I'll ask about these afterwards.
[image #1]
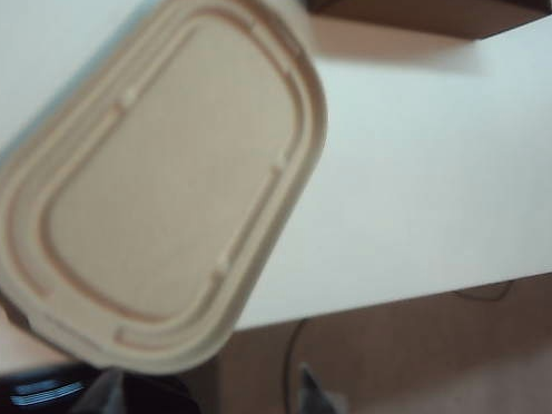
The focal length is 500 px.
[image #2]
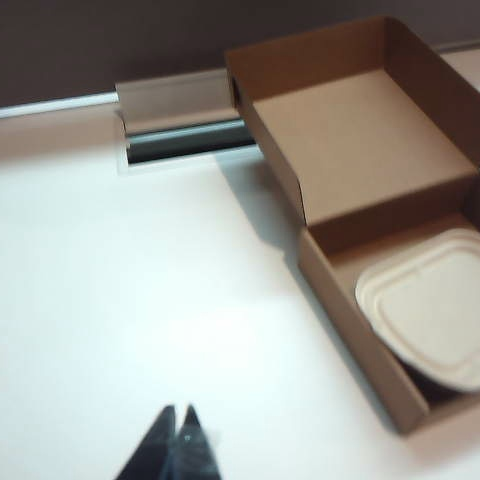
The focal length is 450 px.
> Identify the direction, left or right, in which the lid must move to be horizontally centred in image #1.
right
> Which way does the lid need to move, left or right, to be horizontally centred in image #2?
left
